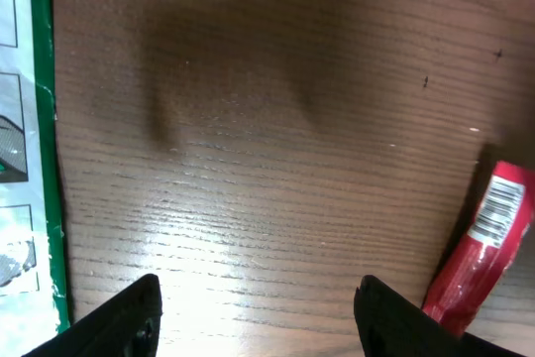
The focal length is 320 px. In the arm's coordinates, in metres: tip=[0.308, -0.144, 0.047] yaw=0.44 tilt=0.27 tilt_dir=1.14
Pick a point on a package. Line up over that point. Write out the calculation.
Package: pixel (483, 256)
Spot straight below the gripper: (228, 217)
Gap right in the picture ≈ 0.131 m
Gap up in the picture ≈ -0.025 m
Picture right, in the arm's axes = (cos(yaw), sin(yaw)) = (cos(0.44), sin(0.44)) = (0.905, 0.426)
Picture up, in the arm's axes = (-sin(yaw), cos(yaw)) = (-0.426, 0.905)
Move = gap right × picture right + gap up × picture up = 0.131 × (0.905, 0.426) + (-0.025) × (-0.426, 0.905) = (0.129, 0.033) m
Target = tip + move = (0.308, -0.144) + (0.129, 0.033) = (0.437, -0.111) m
Length of the move = √(0.129² + 0.033²) = 0.133 m
Lined up already (within 0.02 m)? 0.133 ≥ 0.02, so no
